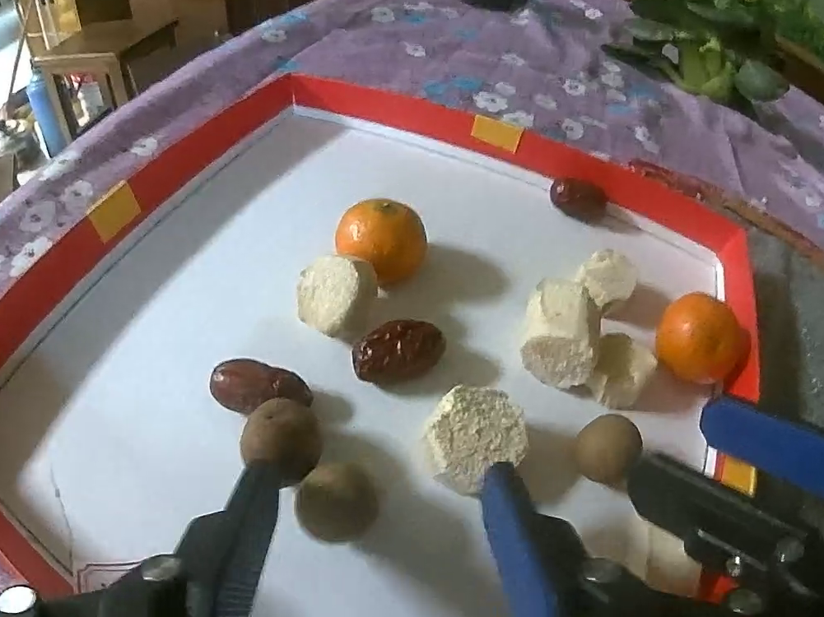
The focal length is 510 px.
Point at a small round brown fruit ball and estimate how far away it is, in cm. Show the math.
Location: (281, 434)
Endpoints: (247, 421), (320, 457)
Apparent size = sqrt((320 - 247)**2 + (457 - 421)**2) = 81 px
Actual size ~ 2.2 cm
Depth = focal length * actual size / apparent size = 510 * 2.2 / 81 = 13.9 cm
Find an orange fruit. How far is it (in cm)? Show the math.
Location: (382, 234)
Endpoints: (347, 210), (420, 264)
Apparent size = sqrt((420 - 347)**2 + (264 - 210)**2) = 91 px
Actual size ~ 3.3 cm
Depth = focal length * actual size / apparent size = 510 * 3.3 / 91 = 18.5 cm
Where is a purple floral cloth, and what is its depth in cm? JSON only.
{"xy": [395, 30], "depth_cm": 36.7}
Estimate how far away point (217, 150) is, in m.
0.237
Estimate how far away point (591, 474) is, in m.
0.138
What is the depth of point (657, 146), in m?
0.294
